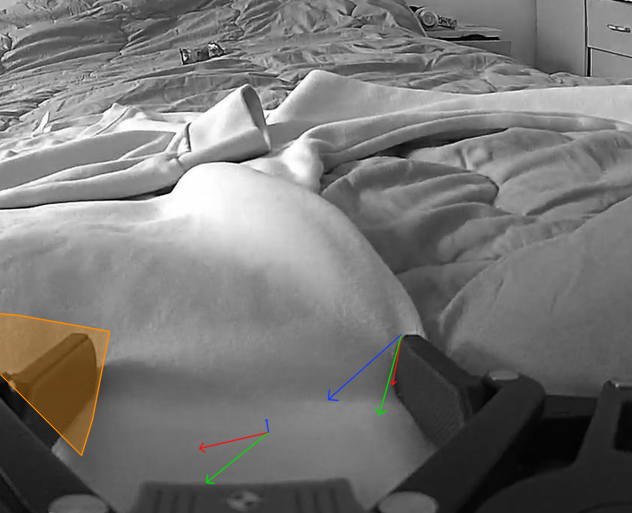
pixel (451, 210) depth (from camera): 8.6in.
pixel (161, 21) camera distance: 60.3in.
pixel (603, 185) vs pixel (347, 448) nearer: Pixel (347, 448).
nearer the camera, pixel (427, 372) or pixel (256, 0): Pixel (427, 372).
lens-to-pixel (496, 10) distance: 81.3in.
